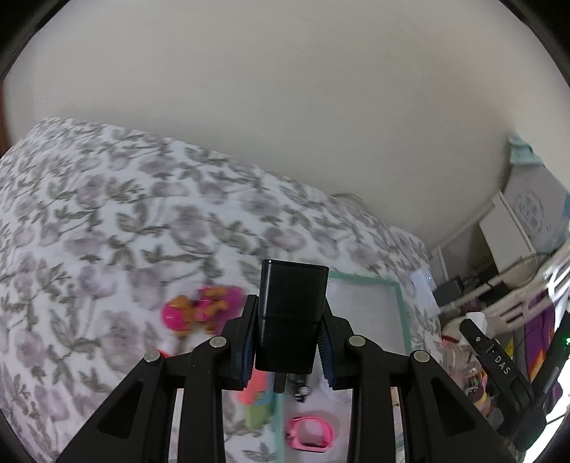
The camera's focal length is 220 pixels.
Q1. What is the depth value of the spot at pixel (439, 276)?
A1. 519 mm.

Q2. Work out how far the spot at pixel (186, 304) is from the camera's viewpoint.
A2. 211 mm.

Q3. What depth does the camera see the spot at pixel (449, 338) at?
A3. 381 mm.

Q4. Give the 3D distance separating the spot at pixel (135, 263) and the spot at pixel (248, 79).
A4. 361 mm.

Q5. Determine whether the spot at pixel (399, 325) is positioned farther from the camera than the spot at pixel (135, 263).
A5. Yes.

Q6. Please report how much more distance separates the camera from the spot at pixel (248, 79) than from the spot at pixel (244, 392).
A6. 120 mm.

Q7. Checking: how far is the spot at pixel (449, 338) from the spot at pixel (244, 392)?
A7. 485 mm.

